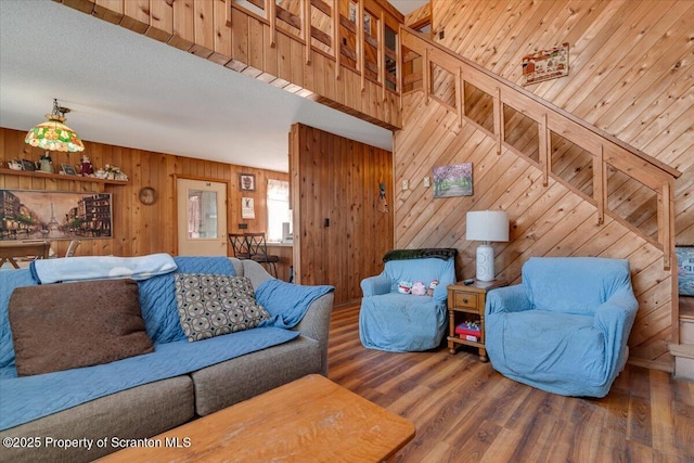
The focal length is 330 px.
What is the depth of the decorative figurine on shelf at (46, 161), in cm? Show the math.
Edge pixels: (45, 150), (46, 173)
Physical size ≈ 29.9 cm
Size in the image = √((46 - 45)² + (173 - 150)²) = 23 px
Depth = focal length × physical size / size in the image = 330 × 29.9 / 23 = 429.0 cm
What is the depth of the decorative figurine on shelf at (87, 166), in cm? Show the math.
Edge pixels: (85, 154), (85, 176)
Physical size ≈ 31.1 cm
Size in the image = 176 - 154 = 22 px
Depth = focal length × physical size / size in the image = 330 × 31.1 / 22 = 466.5 cm
